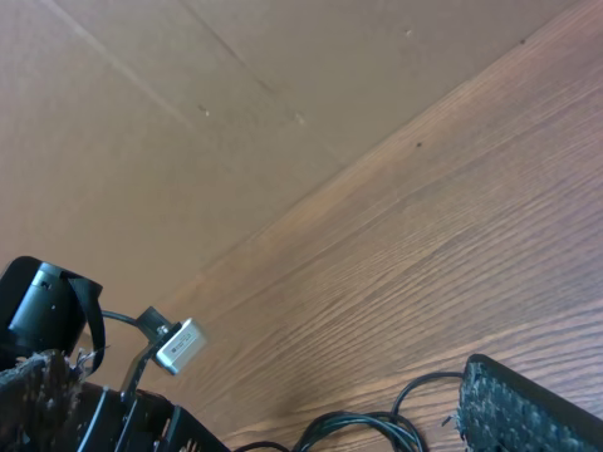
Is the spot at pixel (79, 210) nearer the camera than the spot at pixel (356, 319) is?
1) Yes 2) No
2
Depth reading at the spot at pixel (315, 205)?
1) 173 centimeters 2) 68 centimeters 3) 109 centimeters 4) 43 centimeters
2
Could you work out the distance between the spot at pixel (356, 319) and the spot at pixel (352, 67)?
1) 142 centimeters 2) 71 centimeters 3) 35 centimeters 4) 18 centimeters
3
